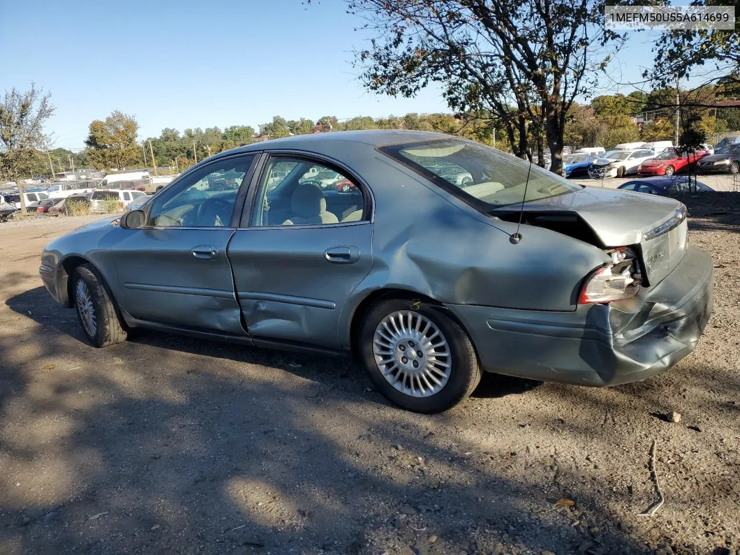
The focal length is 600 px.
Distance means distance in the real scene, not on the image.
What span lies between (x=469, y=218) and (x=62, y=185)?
56.7 metres

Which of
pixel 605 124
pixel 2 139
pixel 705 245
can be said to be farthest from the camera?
pixel 605 124

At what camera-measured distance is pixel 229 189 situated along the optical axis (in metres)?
4.16

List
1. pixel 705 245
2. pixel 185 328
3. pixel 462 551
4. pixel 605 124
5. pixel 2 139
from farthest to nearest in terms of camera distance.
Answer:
pixel 605 124 → pixel 2 139 → pixel 705 245 → pixel 185 328 → pixel 462 551

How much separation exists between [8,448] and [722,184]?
84.2 feet

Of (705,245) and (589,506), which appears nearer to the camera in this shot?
(589,506)

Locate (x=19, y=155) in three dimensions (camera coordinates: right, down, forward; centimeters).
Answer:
(-1582, -552, 2712)

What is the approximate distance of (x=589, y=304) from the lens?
277 centimetres

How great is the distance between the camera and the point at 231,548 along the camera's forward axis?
240 centimetres

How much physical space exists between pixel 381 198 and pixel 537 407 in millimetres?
1474

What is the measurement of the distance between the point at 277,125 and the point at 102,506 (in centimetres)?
5071

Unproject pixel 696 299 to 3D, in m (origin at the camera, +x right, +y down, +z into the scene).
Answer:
(1.73, 0.11, 3.17)

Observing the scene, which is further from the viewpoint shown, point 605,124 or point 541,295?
point 605,124

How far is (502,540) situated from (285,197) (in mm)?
2452

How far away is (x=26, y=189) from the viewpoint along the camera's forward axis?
4644 centimetres

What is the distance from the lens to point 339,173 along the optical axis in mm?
3674

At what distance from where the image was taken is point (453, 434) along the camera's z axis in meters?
3.16

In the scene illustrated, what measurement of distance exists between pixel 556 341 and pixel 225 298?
85.2 inches

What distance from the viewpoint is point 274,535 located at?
96.8 inches

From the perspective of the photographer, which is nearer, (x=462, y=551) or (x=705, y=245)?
(x=462, y=551)

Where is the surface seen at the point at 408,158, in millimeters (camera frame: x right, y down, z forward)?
(226, -701, 3529)

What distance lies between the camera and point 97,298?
4.80 meters

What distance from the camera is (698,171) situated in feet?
99.8
